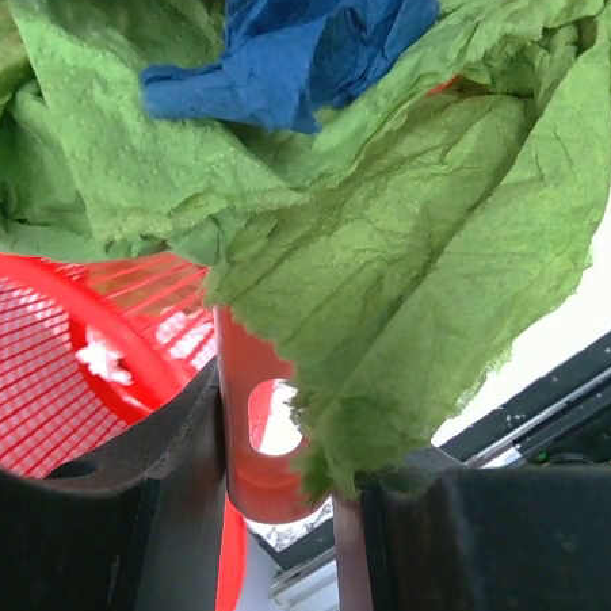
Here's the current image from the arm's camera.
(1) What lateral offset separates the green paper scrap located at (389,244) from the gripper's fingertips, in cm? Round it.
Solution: Approximately 2 cm right.
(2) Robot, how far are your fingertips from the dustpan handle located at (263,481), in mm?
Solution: I'd put it at 35 mm.
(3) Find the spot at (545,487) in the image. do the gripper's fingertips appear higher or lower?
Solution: The gripper's fingertips are higher in the image.
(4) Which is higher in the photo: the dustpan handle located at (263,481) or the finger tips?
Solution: In the photo, the finger tips appear higher than the dustpan handle located at (263,481).
